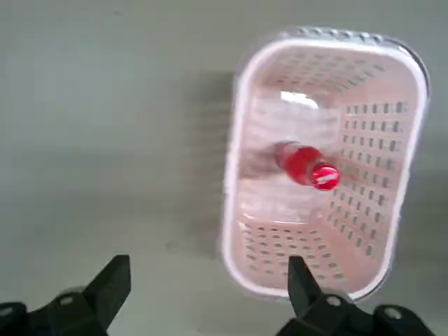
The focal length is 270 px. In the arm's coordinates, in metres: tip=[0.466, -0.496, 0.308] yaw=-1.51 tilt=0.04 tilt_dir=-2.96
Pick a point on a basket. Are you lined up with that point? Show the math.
Basket: pixel (232, 204)
Spot straight below the gripper: (222, 170)
Gap right in the image ≈ 0.015 m
Gap up in the image ≈ -0.010 m
Image right, in the arm's axes = (cos(yaw), sin(yaw)) = (cos(-1.51), sin(-1.51)) = (0.061, -0.998)
Image up, in the arm's axes = (-sin(yaw), cos(yaw)) = (0.998, 0.061)
Move = gap right × image right + gap up × image up = 0.015 × (0.061, -0.998) + (-0.010) × (0.998, 0.061) = (-0.009, -0.016) m
Target = tip + move = (0.466, -0.496) + (-0.009, -0.016) = (0.457, -0.512) m
Length of the move = √((-0.009)² + (-0.016)²) = 0.018 m
Lined up (within 0.02 m)? 0.018 < 0.02, so yes
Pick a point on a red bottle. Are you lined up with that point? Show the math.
Red bottle: pixel (306, 164)
Spot straight below the gripper: (222, 170)
Gap right in the image ≈ 0.097 m
Gap up in the image ≈ 0.032 m
Image right, in the arm's axes = (cos(yaw), sin(yaw)) = (cos(-1.51), sin(-1.51)) = (0.061, -0.998)
Image up, in the arm's axes = (-sin(yaw), cos(yaw)) = (0.998, 0.061)
Move = gap right × image right + gap up × image up = 0.097 × (0.061, -0.998) + 0.032 × (0.998, 0.061) = (0.038, -0.095) m
Target = tip + move = (0.466, -0.496) + (0.038, -0.095) = (0.504, -0.591) m
Length of the move = √(0.038² + (-0.095)²) = 0.102 m
Lined up (within 0.02 m)? 0.102 ≥ 0.02, so no
